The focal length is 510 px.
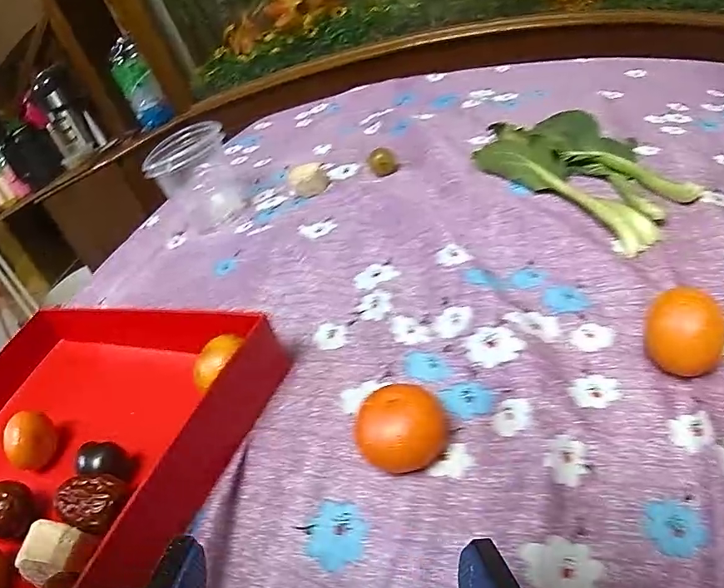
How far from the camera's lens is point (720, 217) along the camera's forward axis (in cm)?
24.9

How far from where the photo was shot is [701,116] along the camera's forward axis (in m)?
0.378

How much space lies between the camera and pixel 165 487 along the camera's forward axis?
7.00 inches

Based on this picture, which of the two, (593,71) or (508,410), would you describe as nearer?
(508,410)

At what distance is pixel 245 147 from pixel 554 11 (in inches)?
36.97

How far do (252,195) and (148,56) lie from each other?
3.831 feet

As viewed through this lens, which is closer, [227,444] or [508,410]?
[508,410]

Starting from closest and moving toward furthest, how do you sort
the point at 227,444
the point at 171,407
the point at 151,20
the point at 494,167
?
the point at 227,444 → the point at 171,407 → the point at 494,167 → the point at 151,20

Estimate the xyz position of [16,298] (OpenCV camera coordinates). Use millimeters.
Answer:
(-1499, -63, 1881)

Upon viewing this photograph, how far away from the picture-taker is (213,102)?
1.376 m

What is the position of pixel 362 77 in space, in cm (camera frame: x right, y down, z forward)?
(0.8, -57.3, 125.9)

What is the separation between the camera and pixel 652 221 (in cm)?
26.1

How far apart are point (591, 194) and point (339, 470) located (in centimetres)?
23.4

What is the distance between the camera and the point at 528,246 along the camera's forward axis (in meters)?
0.275

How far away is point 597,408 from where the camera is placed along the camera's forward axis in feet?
0.582

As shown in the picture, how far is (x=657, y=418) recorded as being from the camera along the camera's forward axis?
0.541ft

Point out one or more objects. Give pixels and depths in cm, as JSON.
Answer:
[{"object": "red tray", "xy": [246, 372], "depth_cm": 22.4}]

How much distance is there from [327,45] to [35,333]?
117.6 centimetres
